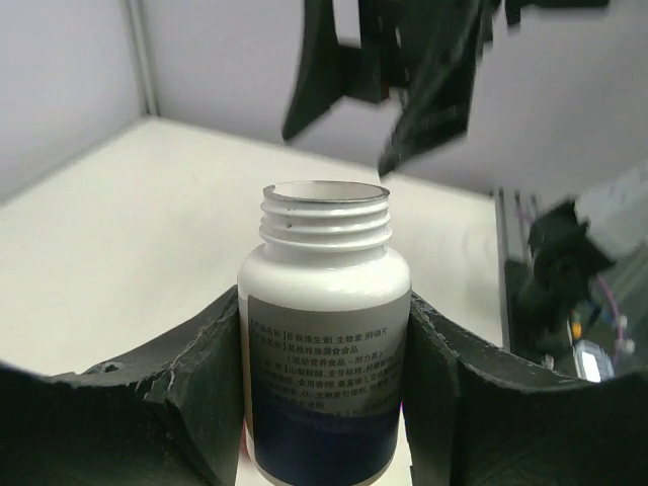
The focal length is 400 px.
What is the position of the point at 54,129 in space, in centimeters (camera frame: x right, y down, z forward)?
(-44.2, -19.3, 64.2)

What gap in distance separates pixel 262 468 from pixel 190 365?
0.174ft

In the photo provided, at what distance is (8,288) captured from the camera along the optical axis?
453 millimetres

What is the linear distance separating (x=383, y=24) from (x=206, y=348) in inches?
11.44

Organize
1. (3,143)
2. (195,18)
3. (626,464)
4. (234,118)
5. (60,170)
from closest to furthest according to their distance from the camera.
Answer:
1. (626,464)
2. (3,143)
3. (60,170)
4. (195,18)
5. (234,118)

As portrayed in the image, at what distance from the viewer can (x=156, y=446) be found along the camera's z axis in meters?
0.065

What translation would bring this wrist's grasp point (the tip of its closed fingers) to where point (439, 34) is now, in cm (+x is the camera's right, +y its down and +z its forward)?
(7.0, -14.7, 9.0)

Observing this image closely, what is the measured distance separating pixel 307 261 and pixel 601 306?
580 mm

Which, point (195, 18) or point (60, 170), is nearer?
point (60, 170)

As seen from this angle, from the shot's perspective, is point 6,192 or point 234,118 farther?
point 234,118

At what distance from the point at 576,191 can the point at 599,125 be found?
12.4 centimetres

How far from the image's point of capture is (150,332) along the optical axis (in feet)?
1.405

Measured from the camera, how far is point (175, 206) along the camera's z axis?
60.0 cm

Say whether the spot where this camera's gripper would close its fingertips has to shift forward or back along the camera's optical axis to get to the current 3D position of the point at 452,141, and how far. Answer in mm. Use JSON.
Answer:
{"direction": "forward", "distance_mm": 132}

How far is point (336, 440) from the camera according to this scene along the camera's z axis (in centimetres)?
10.3

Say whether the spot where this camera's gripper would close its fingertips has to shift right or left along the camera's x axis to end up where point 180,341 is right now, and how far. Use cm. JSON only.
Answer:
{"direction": "left", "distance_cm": 3.3}

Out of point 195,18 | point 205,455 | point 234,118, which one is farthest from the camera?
point 234,118

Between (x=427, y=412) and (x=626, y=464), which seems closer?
(x=626, y=464)

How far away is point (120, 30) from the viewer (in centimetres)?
72.3

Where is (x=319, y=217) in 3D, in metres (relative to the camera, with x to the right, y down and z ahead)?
(-0.001, -0.007, 0.095)

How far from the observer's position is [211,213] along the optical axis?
1.955 ft

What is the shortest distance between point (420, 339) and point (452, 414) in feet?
0.089

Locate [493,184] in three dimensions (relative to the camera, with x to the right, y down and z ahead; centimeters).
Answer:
(31.8, -11.7, 74.3)

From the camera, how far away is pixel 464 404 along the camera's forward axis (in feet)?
0.230

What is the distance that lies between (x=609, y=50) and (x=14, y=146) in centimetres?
88.7

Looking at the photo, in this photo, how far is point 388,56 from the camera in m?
0.307

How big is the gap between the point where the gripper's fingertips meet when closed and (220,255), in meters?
0.404
